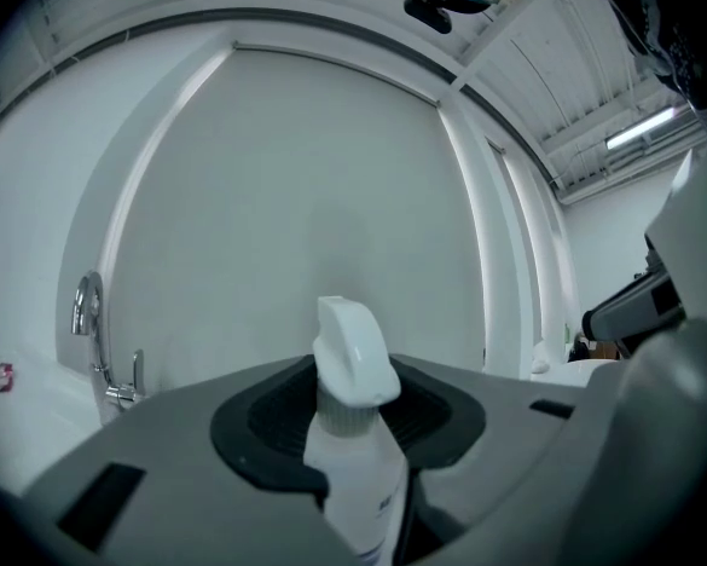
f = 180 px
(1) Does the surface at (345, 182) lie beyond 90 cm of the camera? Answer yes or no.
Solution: no
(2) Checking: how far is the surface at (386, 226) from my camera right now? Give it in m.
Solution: about 0.679 m
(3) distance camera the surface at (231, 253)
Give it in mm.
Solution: about 468 mm
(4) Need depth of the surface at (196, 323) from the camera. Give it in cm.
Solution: about 41.1 cm
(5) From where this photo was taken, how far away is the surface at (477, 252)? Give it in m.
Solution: about 0.906 m
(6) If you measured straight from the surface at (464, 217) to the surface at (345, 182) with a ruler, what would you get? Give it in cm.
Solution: about 71.2 cm
